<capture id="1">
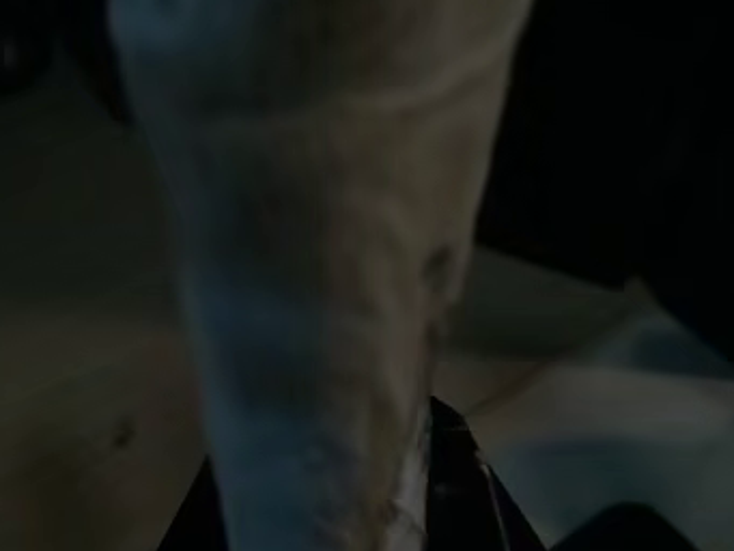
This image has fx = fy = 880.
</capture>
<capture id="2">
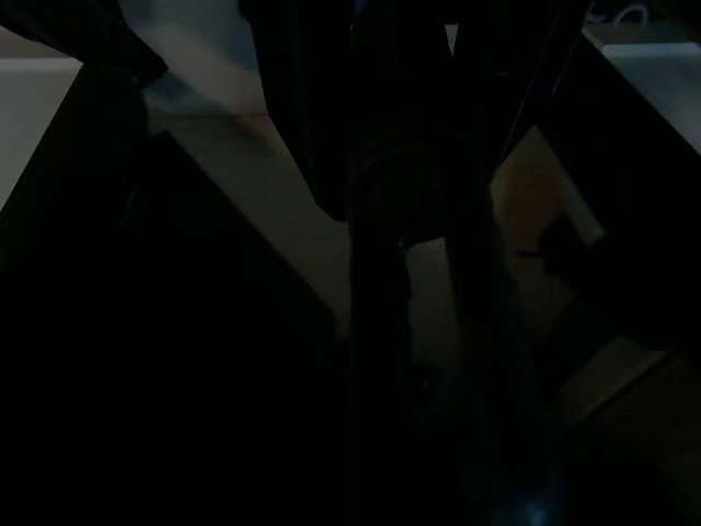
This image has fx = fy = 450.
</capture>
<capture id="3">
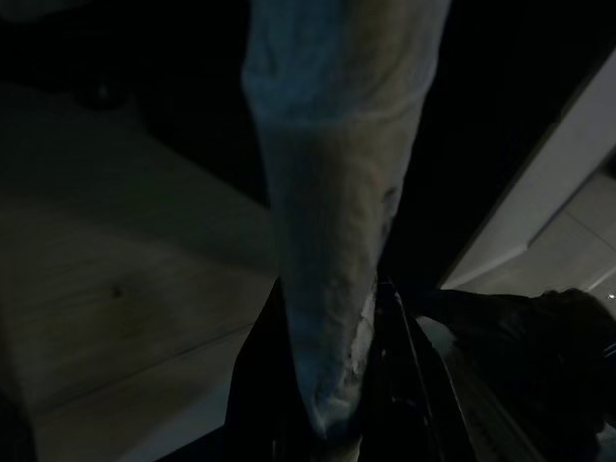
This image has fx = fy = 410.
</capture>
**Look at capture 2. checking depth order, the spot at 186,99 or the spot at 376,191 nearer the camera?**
The spot at 376,191

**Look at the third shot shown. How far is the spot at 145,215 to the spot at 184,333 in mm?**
324 millimeters

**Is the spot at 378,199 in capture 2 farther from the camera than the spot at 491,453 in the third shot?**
No

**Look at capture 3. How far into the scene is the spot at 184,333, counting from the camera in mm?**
829 millimeters

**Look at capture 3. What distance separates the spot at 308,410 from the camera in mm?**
66 millimeters

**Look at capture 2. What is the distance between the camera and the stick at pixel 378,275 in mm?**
67 millimeters

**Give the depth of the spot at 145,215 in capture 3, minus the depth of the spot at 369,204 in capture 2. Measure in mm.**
919 millimeters

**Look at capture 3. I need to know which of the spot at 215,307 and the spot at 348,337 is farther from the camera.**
The spot at 215,307

